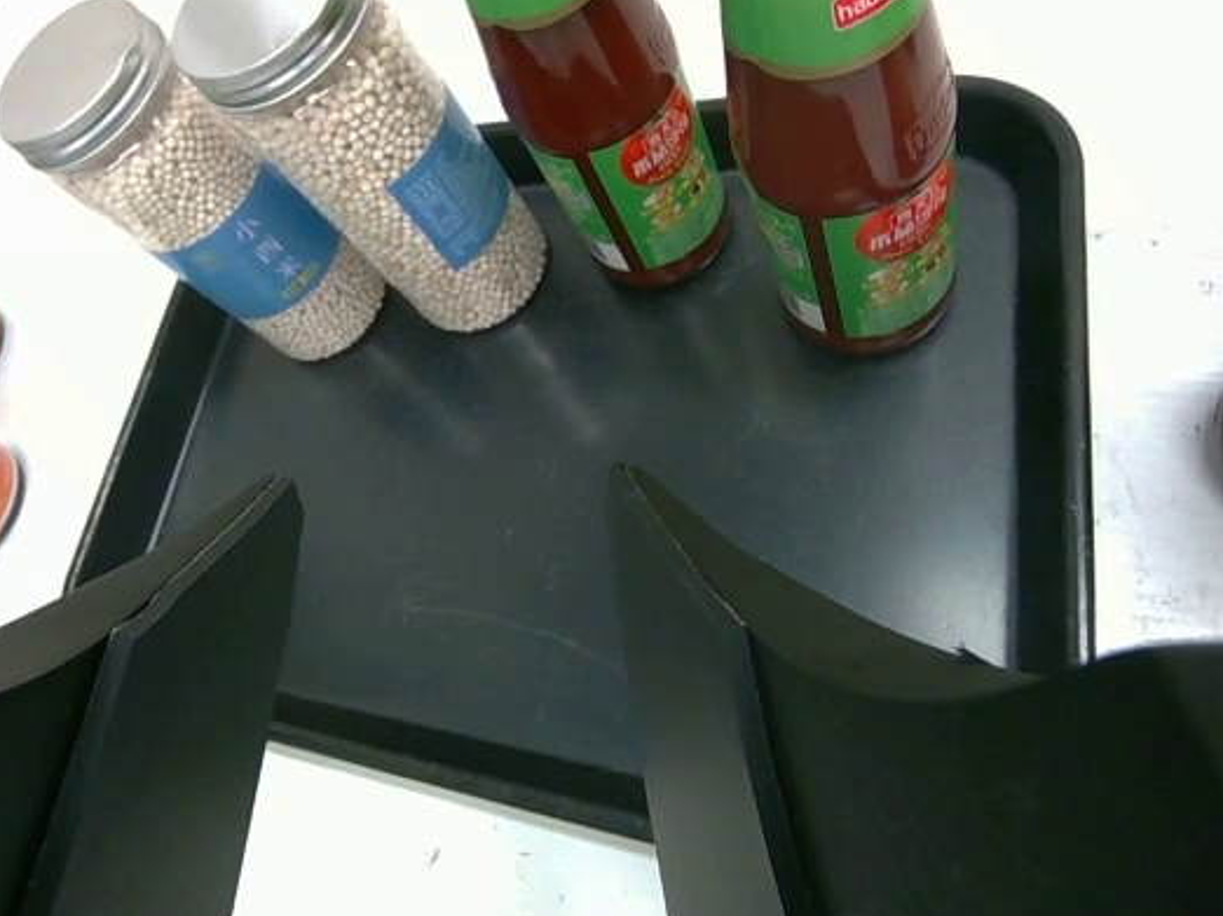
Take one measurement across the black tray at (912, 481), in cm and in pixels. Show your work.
Physical size ≈ 34.4 cm
Edges: (90, 529), (1088, 429)
Size in the image = √((1088 - 90)² + (529 - 429)²) = 1003 px
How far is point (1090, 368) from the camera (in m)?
0.261
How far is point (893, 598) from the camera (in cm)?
25.7
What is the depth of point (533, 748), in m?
0.281
